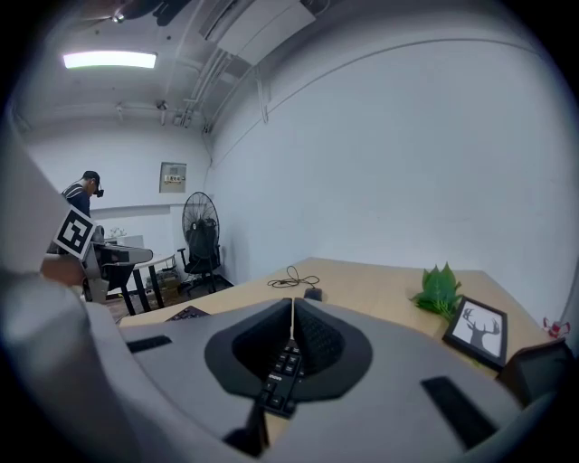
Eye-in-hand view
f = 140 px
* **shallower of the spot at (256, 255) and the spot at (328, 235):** The spot at (328, 235)
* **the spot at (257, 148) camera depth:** 125 cm
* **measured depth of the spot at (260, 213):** 128 cm
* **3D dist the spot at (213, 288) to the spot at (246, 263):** 57 cm
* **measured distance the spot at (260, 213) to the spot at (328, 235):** 73 cm
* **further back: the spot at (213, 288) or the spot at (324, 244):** The spot at (213, 288)
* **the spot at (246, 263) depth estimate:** 156 cm
